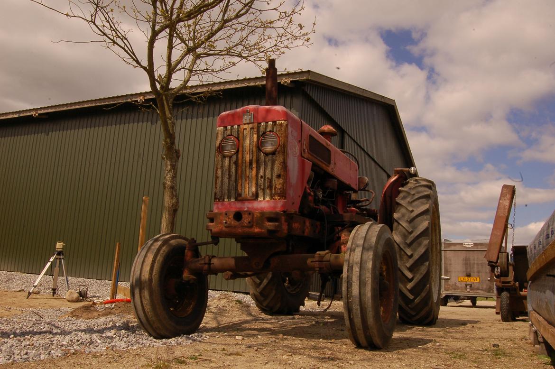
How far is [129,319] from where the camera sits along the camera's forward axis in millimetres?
5895

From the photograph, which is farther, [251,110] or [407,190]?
[407,190]

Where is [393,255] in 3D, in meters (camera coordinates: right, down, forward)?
(1.15, 0.70, 4.79)

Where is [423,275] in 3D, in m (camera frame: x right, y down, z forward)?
(1.69, 1.05, 5.61)

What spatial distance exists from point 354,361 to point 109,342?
2.17 meters

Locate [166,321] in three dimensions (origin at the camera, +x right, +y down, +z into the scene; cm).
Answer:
(-108, 133, 471)

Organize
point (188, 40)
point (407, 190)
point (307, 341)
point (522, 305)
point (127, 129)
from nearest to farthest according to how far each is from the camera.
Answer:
point (307, 341) < point (407, 190) < point (188, 40) < point (522, 305) < point (127, 129)

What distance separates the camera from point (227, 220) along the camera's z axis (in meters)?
4.50

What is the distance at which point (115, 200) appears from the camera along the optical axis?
13.2 meters

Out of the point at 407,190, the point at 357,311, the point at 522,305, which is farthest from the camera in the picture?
the point at 522,305

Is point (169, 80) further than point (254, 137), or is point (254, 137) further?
point (169, 80)

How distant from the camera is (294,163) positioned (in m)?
4.73

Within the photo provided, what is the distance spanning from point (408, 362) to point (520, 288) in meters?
6.88

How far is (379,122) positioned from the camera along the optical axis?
17094 mm

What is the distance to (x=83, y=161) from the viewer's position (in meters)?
14.1

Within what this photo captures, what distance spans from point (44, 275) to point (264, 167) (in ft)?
35.0

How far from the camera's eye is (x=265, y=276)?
691 centimetres

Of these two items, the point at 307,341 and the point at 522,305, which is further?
the point at 522,305

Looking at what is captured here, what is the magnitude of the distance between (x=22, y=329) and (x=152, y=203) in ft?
26.4

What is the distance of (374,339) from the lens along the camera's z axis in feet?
13.6

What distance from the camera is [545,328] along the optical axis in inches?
140

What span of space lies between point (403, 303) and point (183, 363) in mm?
3201

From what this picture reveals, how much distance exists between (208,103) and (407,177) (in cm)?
639
